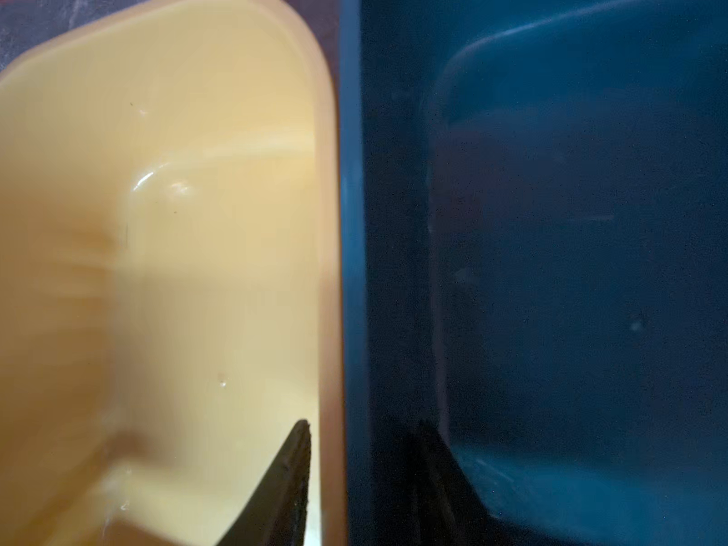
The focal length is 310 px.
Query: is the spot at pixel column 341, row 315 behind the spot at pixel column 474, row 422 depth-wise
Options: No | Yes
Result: No
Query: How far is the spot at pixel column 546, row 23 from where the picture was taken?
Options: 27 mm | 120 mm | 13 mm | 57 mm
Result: 120 mm
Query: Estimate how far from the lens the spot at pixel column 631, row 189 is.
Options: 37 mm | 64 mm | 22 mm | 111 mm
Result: 111 mm
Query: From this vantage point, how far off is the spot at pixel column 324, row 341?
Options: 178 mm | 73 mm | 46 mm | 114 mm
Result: 73 mm
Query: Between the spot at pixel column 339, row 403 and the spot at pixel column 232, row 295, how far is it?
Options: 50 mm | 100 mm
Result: 100 mm
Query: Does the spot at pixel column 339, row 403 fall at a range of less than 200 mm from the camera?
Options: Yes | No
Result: Yes
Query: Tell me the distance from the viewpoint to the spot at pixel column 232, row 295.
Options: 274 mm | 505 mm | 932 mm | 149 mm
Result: 149 mm
